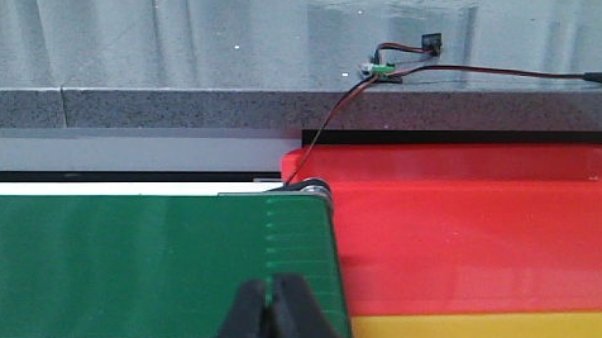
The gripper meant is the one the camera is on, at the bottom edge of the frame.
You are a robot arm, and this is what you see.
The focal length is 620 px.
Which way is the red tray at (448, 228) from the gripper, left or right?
Right.
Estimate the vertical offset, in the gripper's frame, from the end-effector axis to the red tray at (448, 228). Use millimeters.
165 mm down.
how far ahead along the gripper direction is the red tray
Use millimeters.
364 mm.
